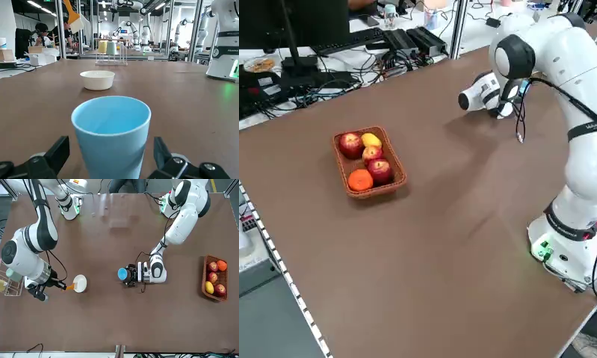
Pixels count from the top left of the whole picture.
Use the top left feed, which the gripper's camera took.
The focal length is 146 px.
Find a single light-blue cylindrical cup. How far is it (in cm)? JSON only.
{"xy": [111, 138], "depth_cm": 11.2}
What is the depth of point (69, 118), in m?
0.294
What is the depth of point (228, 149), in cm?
21.7
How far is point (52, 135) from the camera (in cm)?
24.3
